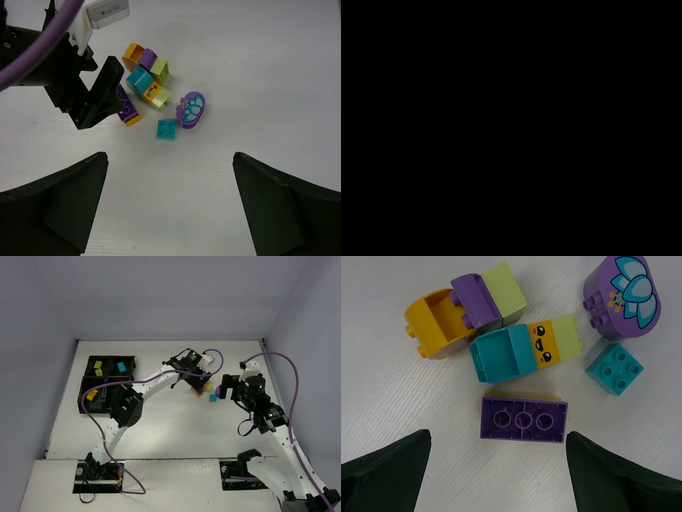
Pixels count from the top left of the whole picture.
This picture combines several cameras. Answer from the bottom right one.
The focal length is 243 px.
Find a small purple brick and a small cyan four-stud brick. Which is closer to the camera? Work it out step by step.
Small purple brick: pixel (473, 300), depth ≈ 14.5 cm
Small cyan four-stud brick: pixel (614, 368), depth ≈ 19.7 cm
Comparison: 14.5 < 19.7
Answer: small purple brick
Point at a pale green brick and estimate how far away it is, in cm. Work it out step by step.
Location: (506, 286)
Edges: (492, 299), (519, 286)
Size in pixels = √((519 - 492)² + (299 - 286)²) = 30 px
True size ≈ 1.9 cm
Distance from the camera = focal length × true size / size in pixels = 243 × 1.9 / 30 = 15.4 cm
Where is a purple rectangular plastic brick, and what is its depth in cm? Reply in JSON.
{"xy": [523, 420], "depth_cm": 18.4}
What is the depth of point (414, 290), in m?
0.198
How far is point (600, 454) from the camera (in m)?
0.103
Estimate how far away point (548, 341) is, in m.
0.173
